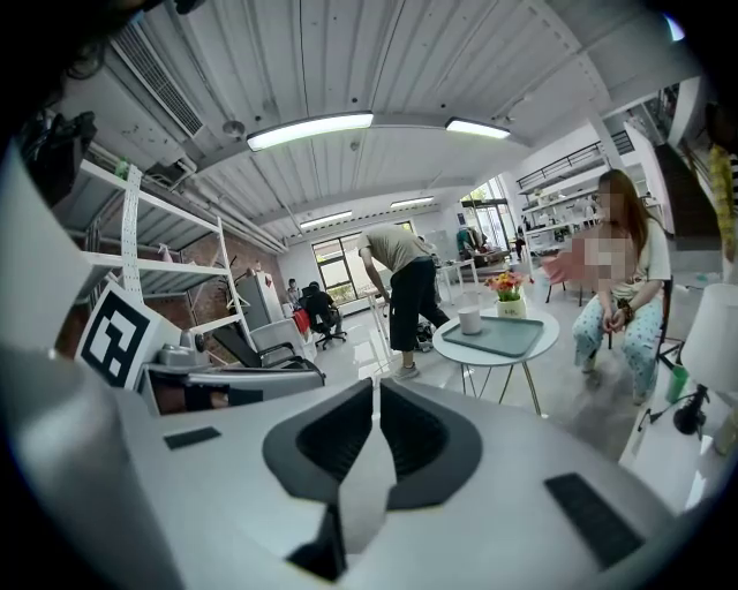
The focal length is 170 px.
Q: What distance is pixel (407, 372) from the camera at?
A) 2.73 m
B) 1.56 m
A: B
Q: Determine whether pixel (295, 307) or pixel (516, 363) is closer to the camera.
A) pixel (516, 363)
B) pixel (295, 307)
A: A
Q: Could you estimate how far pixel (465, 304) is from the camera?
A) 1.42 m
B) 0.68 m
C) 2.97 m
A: C
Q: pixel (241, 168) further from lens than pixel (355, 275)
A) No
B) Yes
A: A
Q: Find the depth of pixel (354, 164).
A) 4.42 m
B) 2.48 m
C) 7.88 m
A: B
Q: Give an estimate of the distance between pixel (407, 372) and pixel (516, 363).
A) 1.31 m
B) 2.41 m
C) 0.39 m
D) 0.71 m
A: A
